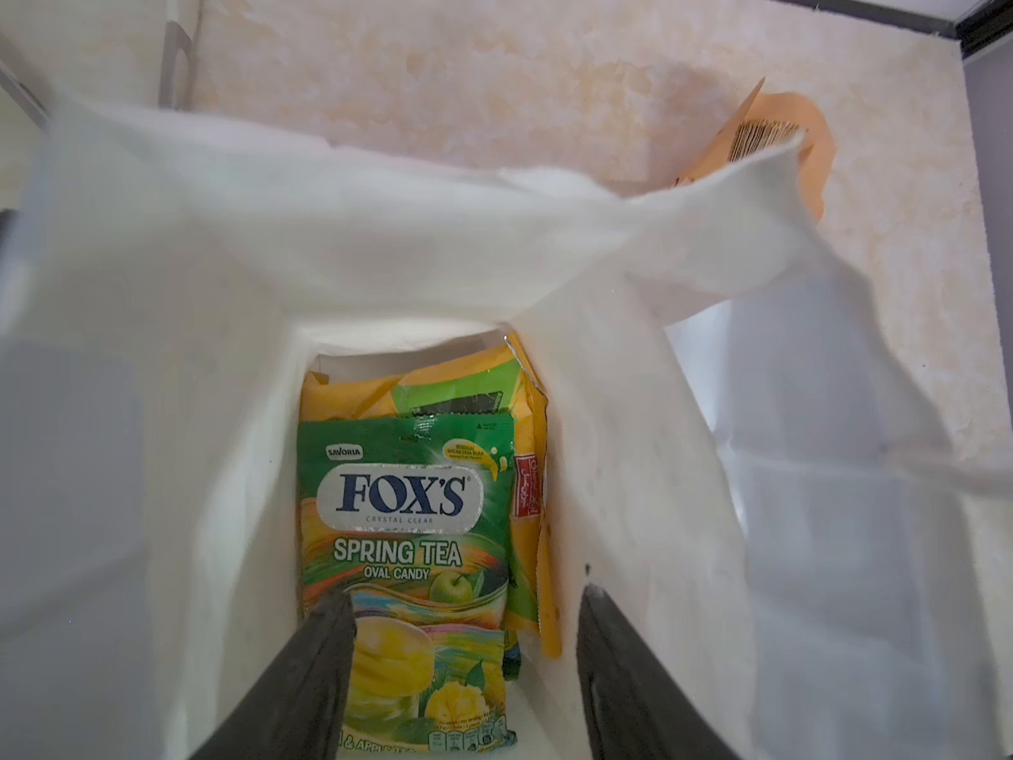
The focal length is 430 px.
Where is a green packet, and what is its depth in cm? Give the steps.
Position in the image: (404, 483)
Edges: (302, 585), (509, 581)
Apparent span = sqrt((509 - 302)^2 + (585 - 581)^2) = 207 px
Actual span ≈ 11.3 cm
Depth = focal length * actual span / apparent span = 430 * 11.3 / 207 = 23.5 cm
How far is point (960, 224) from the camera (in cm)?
46.8
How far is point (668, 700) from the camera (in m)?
0.064
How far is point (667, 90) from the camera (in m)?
0.397
